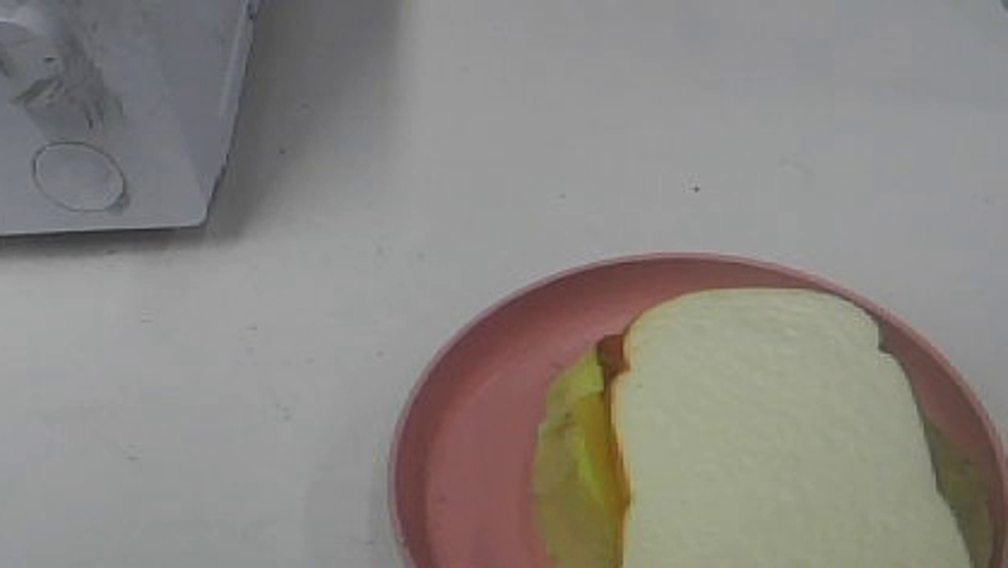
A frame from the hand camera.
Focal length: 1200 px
Input: From the camera's viewpoint, on which side of the round button near (x=80, y=179) is the sandwich near (x=744, y=504) located: left or right? Answer in JSON.
Output: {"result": "right"}
Input: If someone pokes the right side of the round button near (x=80, y=179) from the camera's perspective, does it slide closer or farther with respect to the sandwich near (x=744, y=504)? Answer in JSON.
Output: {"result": "farther"}
Input: Which has less clearance from the photo's top edge, the round button near (x=80, y=179) or the sandwich near (x=744, y=504)? Answer in JSON.
Output: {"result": "the round button"}
Input: Which would take fewer copies to span the length of a table: the sandwich near (x=744, y=504) or the round button near (x=80, y=179)? Answer in JSON.
Output: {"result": "the sandwich"}
